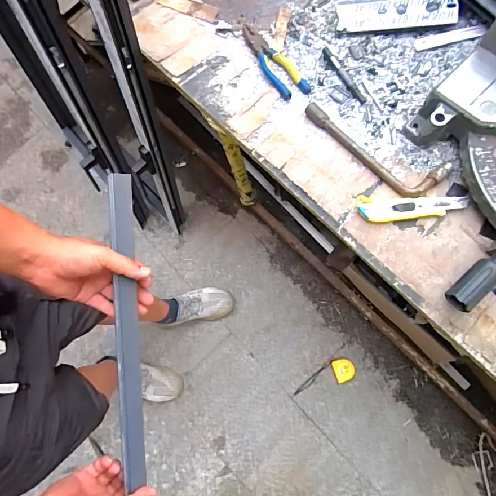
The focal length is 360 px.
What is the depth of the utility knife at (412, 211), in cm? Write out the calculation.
Edge pixels: (355, 206), (466, 207)
Real size across the view ≈ 17.9 cm
Apparent size = √((466 − 355)² + (207 − 206)²) = 111 px
Distance = focal length × real size / apparent size = 360 × 17.9 / 111 = 58.1 cm
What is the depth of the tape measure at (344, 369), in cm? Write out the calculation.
Edge pixels: (339, 358), (347, 382)
Real size across the view ≈ 8.2 cm
Apparent size = √((347 − 339)² + (382 − 358)²) = 25 px
Distance = focal length × real size / apparent size = 360 × 8.2 / 25 = 118.1 cm
